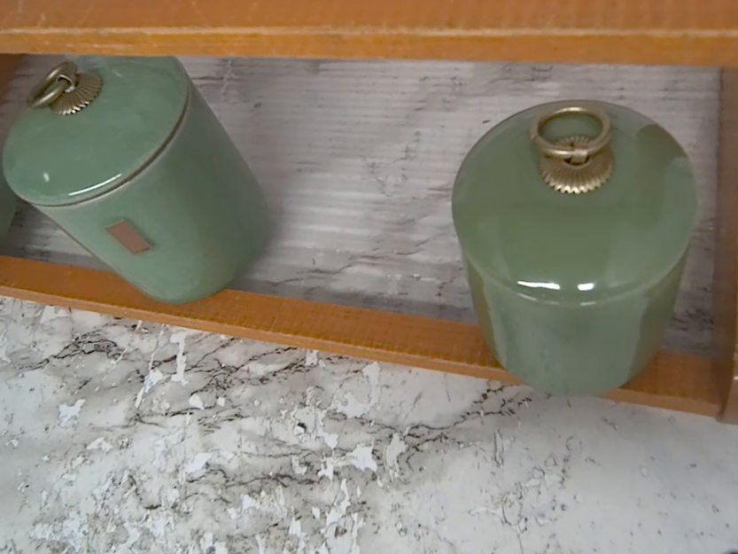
3.4 cm: is the bottom-tier canister at x=575, y=245 wider than that? (yes/no)
Answer:
yes
distance from camera to the shelf at x=304, y=14? A rough figure will do.
Answer:
Close to 16 cm.
